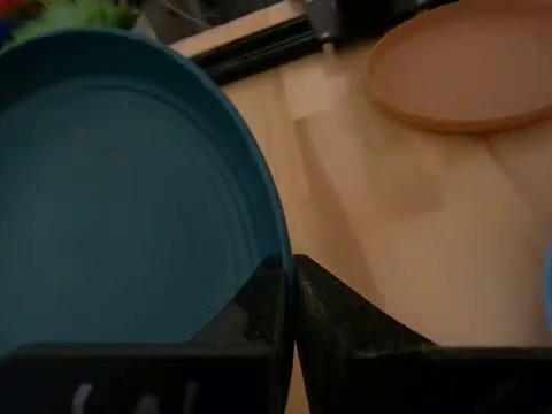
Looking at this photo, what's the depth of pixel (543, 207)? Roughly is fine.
0.24 metres
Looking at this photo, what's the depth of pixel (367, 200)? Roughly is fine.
0.28 metres
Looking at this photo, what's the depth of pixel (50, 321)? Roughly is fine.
0.14 metres
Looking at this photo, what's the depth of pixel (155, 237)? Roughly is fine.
0.14 metres
